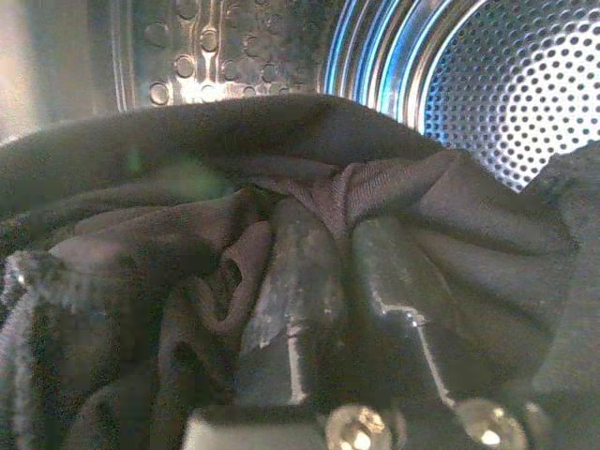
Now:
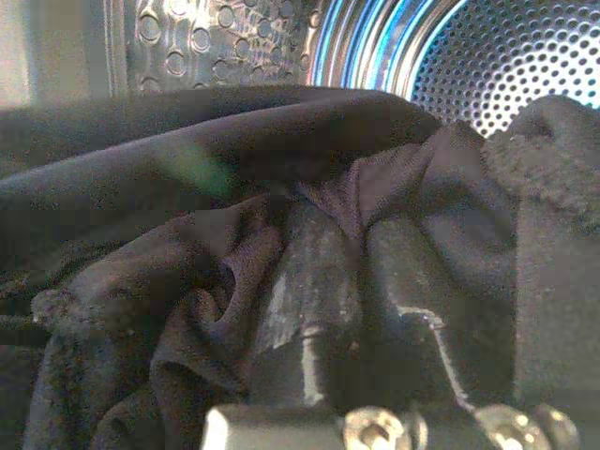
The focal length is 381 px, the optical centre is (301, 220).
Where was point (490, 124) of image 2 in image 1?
[519, 155]
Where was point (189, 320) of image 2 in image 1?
on the gripper
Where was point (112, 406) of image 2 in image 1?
on the gripper
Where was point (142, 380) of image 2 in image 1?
on the gripper
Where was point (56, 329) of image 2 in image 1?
on the gripper
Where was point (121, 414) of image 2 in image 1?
on the gripper
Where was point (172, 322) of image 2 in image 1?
on the gripper
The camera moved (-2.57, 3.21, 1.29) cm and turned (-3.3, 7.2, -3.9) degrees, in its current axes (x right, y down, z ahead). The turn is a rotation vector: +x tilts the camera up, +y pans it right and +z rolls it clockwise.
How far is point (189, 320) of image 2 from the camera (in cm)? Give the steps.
Same point in image 1: it moves with the camera, so can't triangulate
Depth ≈ 7.2 cm
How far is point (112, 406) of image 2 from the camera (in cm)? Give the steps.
Same point in image 1: it moves with the camera, so can't triangulate
Depth ≈ 6.5 cm
